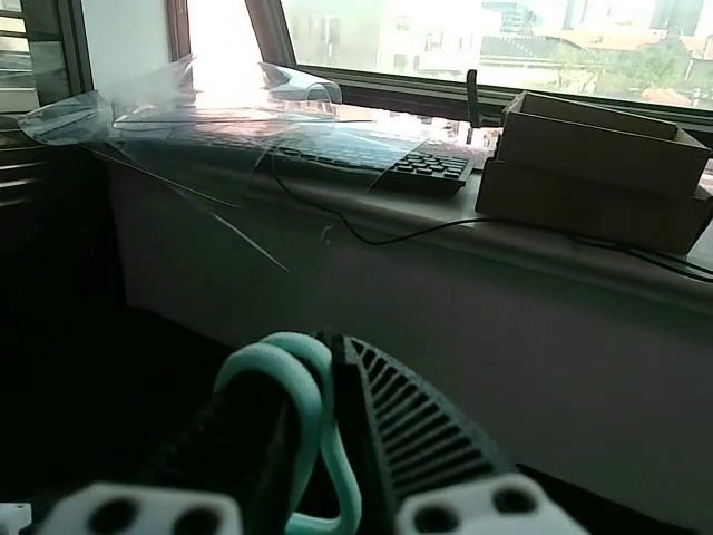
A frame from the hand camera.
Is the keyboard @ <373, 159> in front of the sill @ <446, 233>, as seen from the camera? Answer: No.
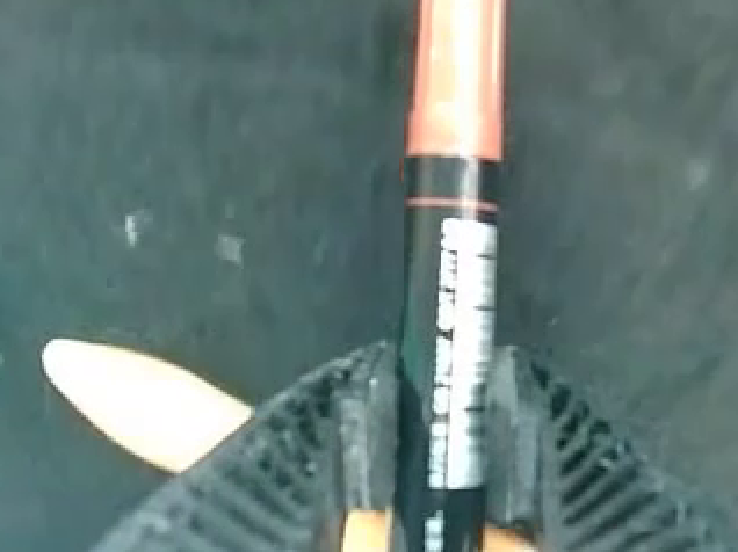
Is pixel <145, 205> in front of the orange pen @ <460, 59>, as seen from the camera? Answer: No.
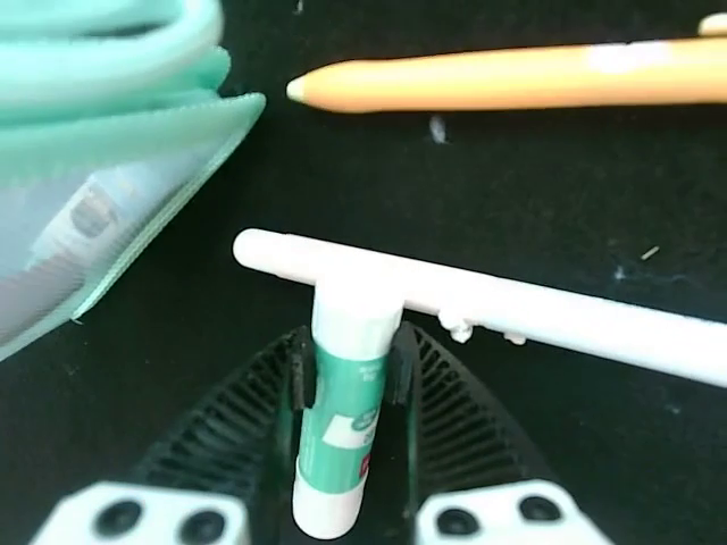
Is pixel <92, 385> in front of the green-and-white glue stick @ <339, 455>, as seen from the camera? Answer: No.
